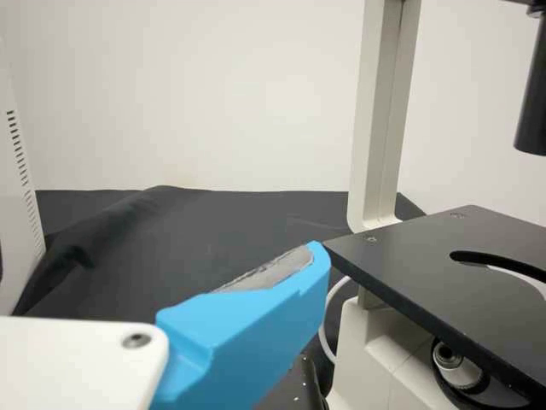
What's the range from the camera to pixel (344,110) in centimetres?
About 97.9 centimeters.
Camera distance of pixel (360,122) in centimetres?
About 32.9 centimeters.
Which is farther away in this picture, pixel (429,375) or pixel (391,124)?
Pixel (391,124).
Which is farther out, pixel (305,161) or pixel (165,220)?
Pixel (305,161).
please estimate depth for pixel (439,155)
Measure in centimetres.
About 97.8 centimeters.
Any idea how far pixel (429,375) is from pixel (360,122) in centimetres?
About 20.8 centimeters.
